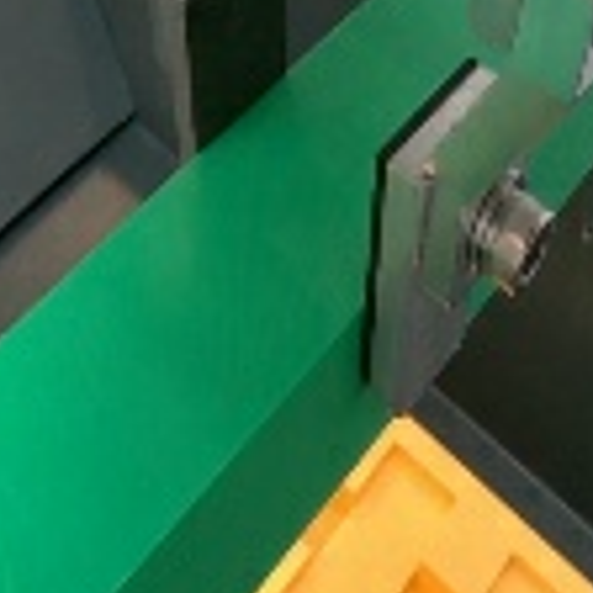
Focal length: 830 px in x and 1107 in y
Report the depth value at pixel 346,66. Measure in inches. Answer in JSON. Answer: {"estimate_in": 6.1}
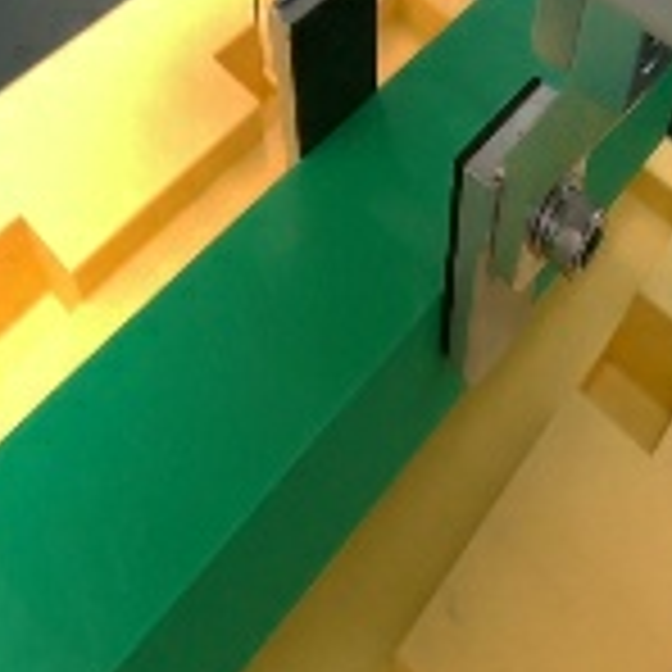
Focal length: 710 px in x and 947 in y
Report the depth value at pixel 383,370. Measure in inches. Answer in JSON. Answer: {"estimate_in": 4.8}
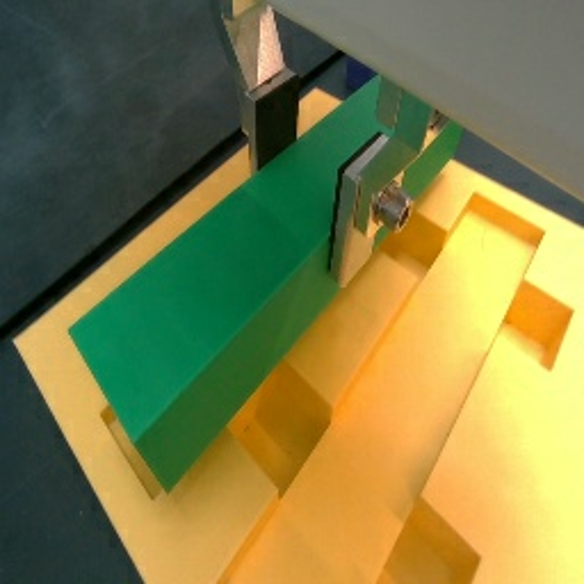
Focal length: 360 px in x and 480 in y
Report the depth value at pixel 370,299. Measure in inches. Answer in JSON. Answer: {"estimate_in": 6.8}
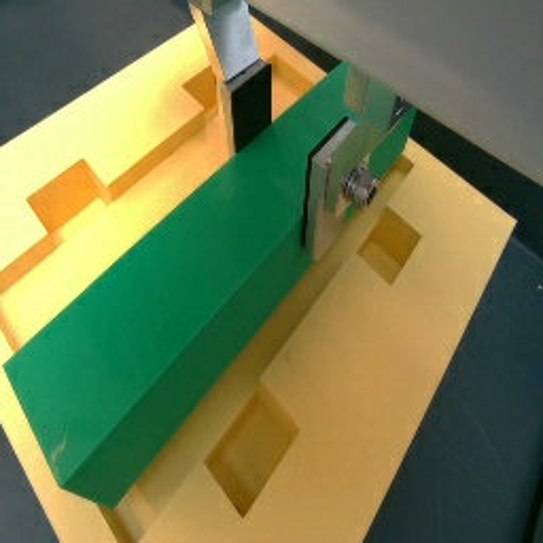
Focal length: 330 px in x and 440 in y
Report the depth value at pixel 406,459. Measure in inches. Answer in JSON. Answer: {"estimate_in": 7.2}
